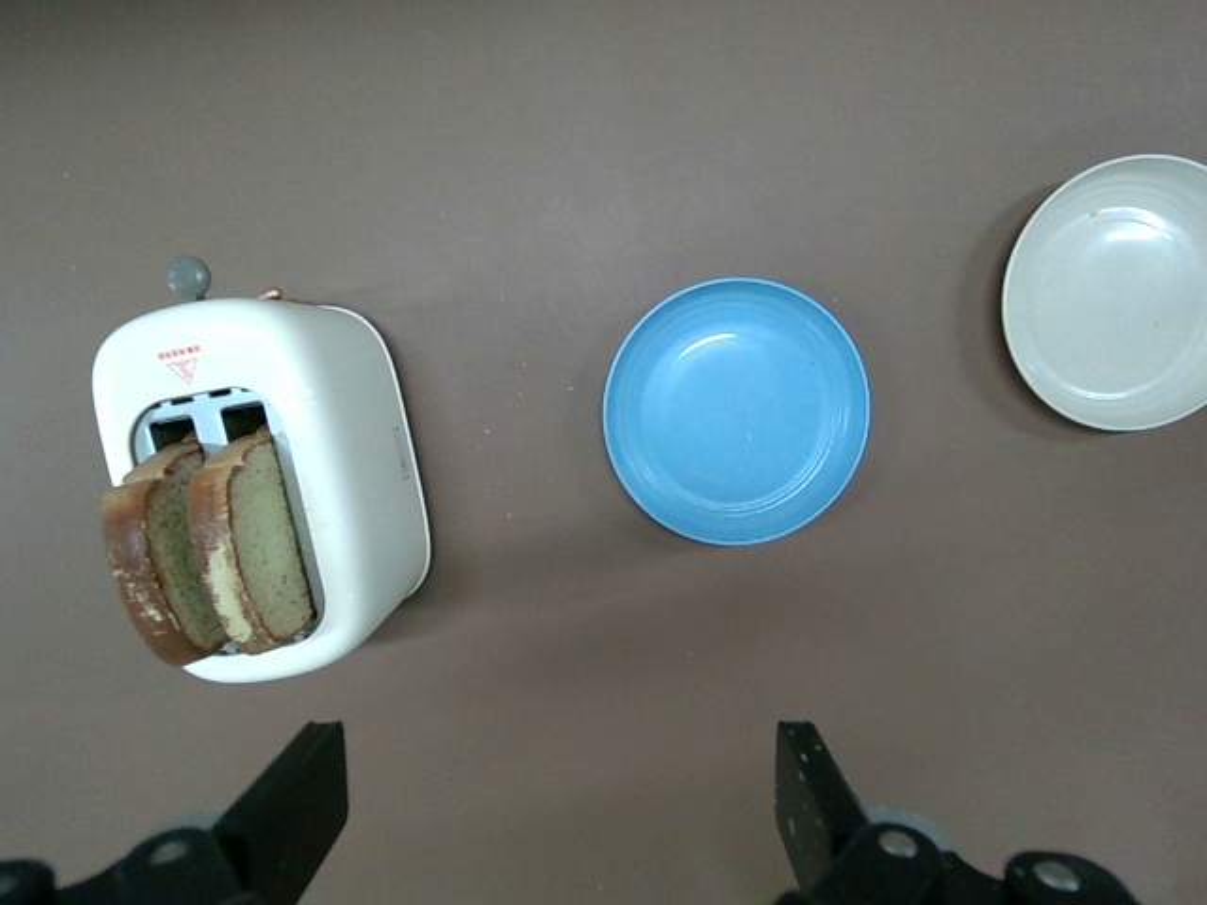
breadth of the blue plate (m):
0.198
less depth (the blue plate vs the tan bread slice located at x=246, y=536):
tan bread slice
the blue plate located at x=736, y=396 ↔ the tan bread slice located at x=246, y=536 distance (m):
0.352
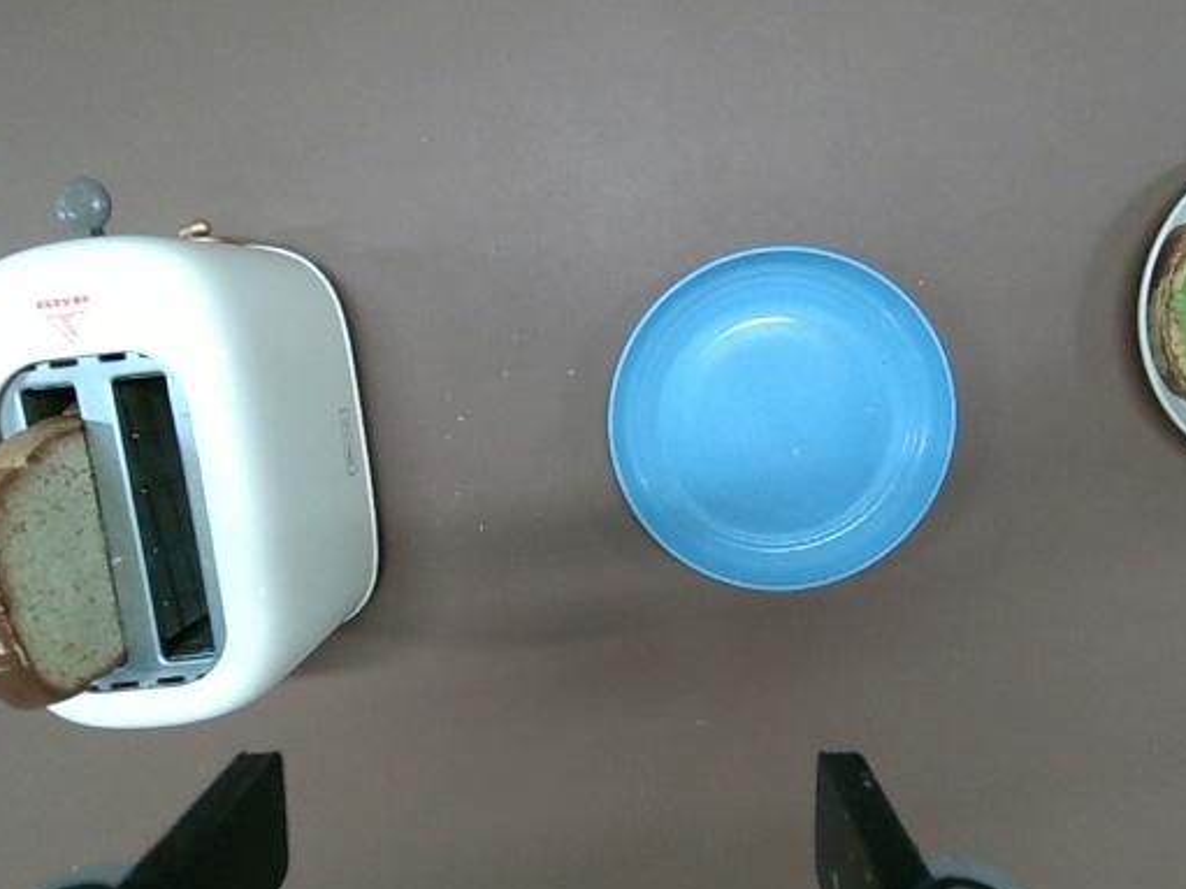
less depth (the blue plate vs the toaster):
toaster
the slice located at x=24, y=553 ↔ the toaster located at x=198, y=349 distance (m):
0.104
